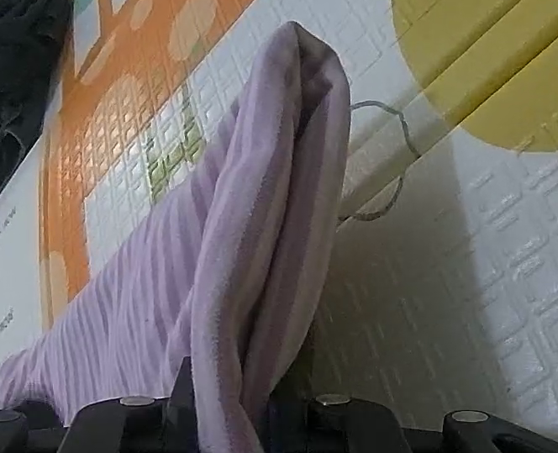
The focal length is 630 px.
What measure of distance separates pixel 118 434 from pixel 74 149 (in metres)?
0.398

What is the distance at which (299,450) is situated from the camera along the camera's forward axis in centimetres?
8.8

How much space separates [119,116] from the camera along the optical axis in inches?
15.72

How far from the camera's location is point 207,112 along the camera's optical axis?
0.318 metres

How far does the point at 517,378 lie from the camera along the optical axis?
0.162m

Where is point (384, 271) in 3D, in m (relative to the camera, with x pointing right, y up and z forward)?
(0.035, -0.015, 0.209)

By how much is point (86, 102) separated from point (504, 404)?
0.387 meters

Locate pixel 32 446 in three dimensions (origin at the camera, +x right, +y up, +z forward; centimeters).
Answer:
(-3.4, -3.1, 7.9)

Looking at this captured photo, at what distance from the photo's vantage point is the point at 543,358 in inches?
6.24

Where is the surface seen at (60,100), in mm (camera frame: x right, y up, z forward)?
(-202, 118, 550)

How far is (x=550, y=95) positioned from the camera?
0.586ft

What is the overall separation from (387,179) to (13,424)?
0.165m

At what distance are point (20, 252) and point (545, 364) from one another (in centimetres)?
42.0

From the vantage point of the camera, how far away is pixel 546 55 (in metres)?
0.183

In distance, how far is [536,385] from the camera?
0.158m

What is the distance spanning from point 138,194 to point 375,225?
6.91 inches

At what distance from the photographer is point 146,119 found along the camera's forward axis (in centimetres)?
37.0
